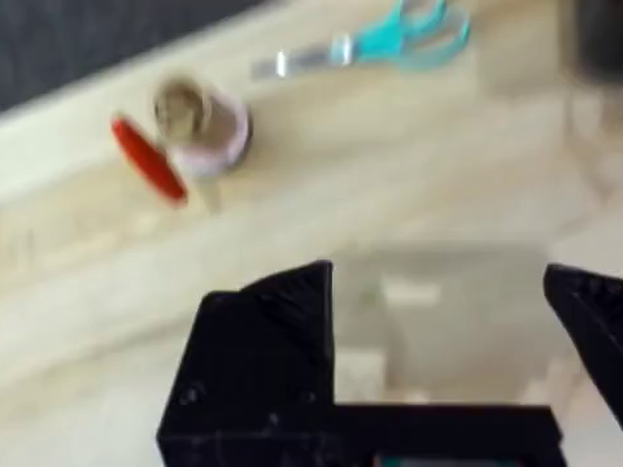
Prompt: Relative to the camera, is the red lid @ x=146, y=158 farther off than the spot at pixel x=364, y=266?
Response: No

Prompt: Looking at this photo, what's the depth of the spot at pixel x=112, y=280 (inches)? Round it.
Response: Roughly 18 in from the viewpoint.

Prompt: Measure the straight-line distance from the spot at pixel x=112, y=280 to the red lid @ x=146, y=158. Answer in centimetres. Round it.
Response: I get 17 cm.

